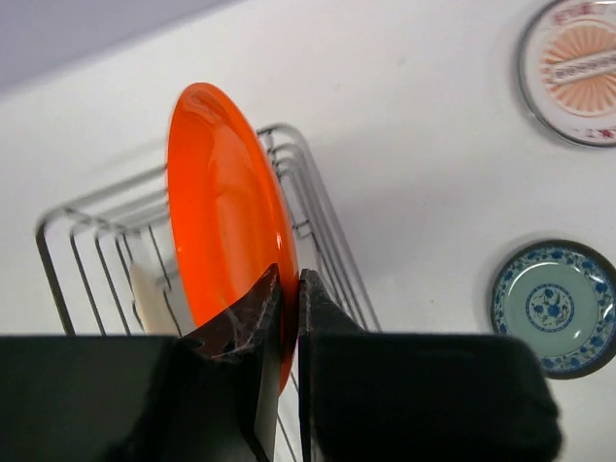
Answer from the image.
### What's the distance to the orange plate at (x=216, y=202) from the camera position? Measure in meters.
That's 0.227 m.

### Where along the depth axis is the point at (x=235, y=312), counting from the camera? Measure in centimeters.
Estimated at 9.6 cm.

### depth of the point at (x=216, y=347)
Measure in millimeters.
Roughly 73 mm from the viewpoint.

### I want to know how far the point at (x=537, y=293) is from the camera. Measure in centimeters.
Roughly 42.1 cm.

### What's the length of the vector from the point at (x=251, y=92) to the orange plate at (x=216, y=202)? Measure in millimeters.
It's about 265 mm.

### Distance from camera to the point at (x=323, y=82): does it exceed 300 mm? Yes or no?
Yes

